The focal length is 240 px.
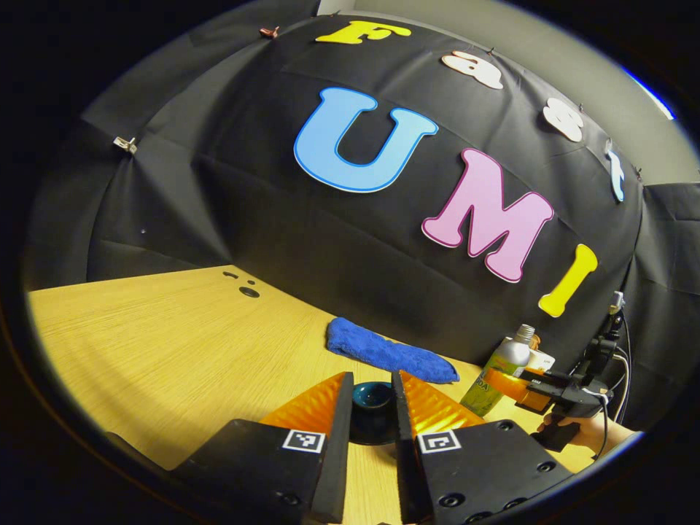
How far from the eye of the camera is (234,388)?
0.708 feet

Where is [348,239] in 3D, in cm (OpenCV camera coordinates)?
(-0.6, -6.9, 62.4)

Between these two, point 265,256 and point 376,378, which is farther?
point 265,256

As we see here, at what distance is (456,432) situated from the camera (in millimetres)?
55

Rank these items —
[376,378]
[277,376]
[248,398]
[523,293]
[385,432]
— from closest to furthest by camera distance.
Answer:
1. [385,432]
2. [248,398]
3. [277,376]
4. [376,378]
5. [523,293]

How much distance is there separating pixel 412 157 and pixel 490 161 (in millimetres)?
236

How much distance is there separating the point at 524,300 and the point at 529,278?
3.12 inches

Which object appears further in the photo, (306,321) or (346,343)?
(306,321)

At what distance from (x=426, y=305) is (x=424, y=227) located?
243 mm

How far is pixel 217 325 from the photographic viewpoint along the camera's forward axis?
1.109 feet

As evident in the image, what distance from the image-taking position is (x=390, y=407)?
0.322 ft

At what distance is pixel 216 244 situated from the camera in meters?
0.661

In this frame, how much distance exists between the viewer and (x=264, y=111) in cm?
53.6

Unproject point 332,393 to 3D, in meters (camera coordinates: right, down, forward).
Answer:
(-0.011, 0.076, 0.105)

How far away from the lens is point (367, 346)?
47.6 centimetres

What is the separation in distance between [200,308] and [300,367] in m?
0.215

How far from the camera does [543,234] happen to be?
0.547 m

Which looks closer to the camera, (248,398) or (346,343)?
(248,398)

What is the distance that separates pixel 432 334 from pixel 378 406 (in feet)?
1.991

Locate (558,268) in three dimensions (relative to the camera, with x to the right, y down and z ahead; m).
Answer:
(0.680, 0.018, 0.548)

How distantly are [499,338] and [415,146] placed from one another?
2.356 feet

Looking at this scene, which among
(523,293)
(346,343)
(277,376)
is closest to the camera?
(277,376)

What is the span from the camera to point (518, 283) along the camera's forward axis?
0.580 meters
